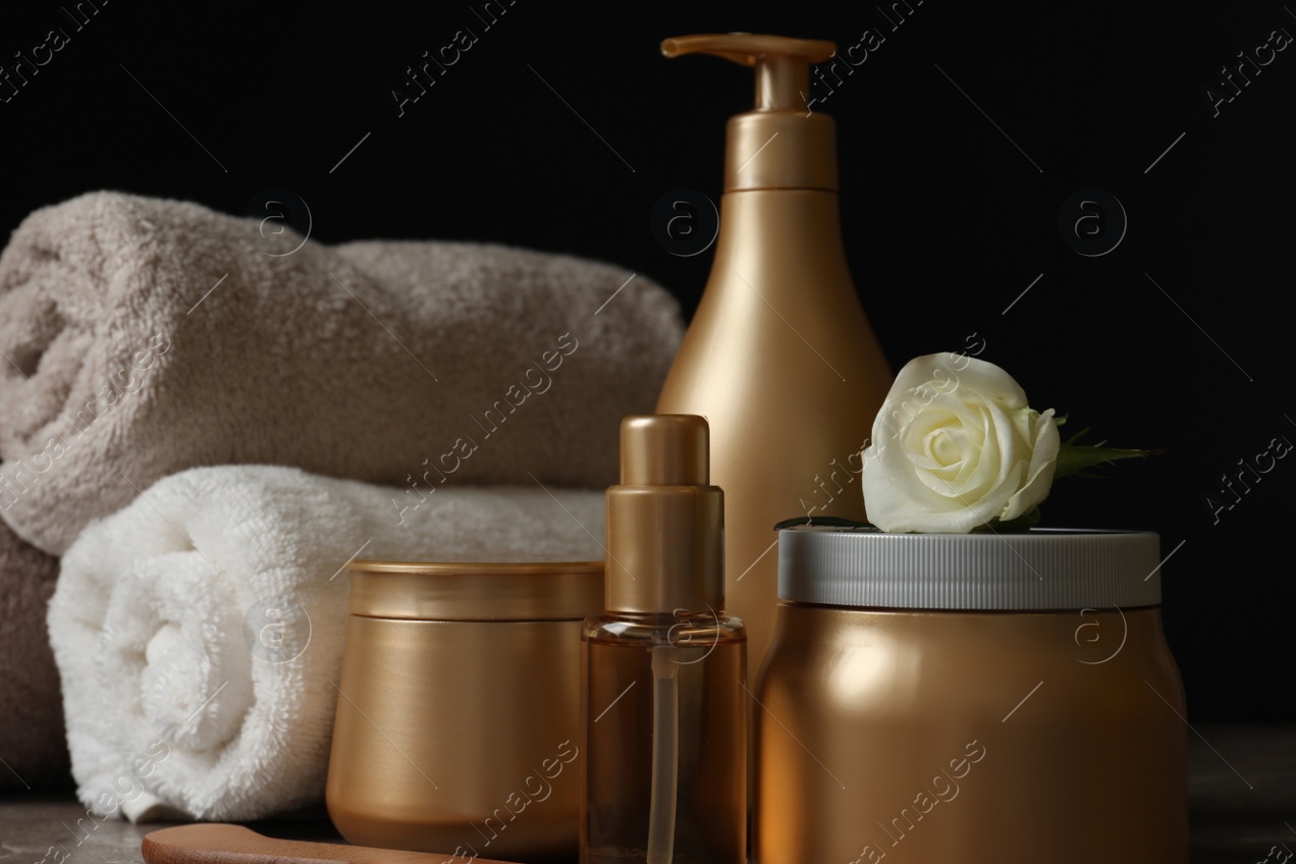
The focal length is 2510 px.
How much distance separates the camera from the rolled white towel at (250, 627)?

26.9 inches

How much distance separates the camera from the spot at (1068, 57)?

36.2 inches

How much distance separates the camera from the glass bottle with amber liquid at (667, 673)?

23.5 inches

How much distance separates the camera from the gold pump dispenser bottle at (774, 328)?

26.3 inches

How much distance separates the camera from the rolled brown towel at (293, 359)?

29.5 inches

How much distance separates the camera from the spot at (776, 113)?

26.5 inches

